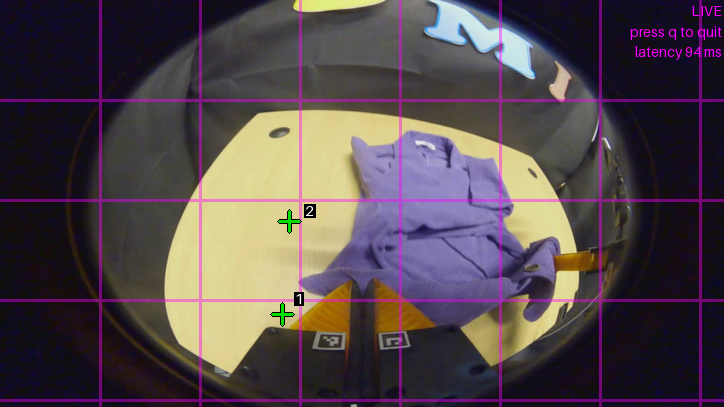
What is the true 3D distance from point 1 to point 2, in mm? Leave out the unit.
178
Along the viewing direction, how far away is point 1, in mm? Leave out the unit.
205
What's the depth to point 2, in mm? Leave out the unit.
297
